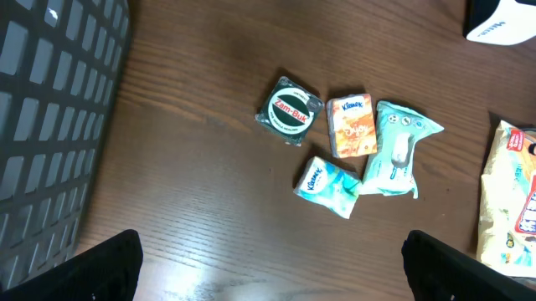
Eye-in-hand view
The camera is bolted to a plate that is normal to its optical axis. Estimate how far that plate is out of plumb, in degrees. 82
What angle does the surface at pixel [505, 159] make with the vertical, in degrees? 64
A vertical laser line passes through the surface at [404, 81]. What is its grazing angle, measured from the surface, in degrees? 90
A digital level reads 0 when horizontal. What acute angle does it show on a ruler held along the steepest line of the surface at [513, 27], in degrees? 82
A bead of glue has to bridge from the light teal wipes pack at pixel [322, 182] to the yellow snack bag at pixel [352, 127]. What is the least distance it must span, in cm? 1.3
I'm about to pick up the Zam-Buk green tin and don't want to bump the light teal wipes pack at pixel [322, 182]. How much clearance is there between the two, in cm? 2.1
